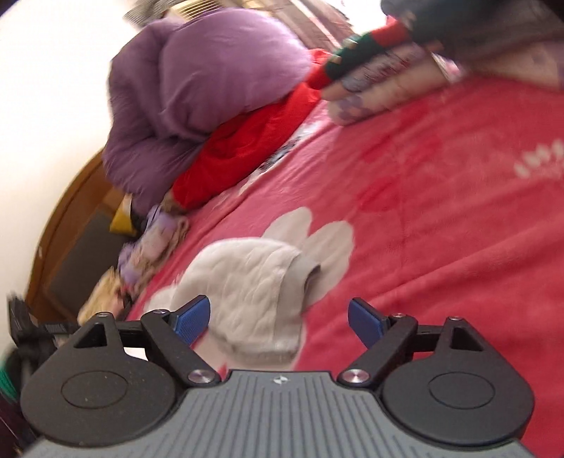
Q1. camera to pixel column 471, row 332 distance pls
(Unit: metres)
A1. 0.071 metres

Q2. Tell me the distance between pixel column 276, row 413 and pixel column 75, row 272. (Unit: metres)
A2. 1.421 metres

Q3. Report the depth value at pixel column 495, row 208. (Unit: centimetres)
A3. 13.5 centimetres

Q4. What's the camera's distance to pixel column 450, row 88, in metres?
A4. 0.244 metres

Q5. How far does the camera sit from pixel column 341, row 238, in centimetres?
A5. 24.7 centimetres

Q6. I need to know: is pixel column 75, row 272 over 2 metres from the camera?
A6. no

